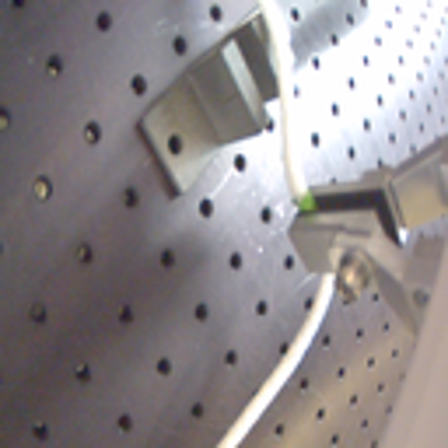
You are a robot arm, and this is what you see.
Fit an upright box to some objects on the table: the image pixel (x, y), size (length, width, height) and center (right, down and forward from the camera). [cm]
1. metal bracket: [218, 103], [5.2, 3.0, 2.9], [-0.4, -3.7, 14.9] cm

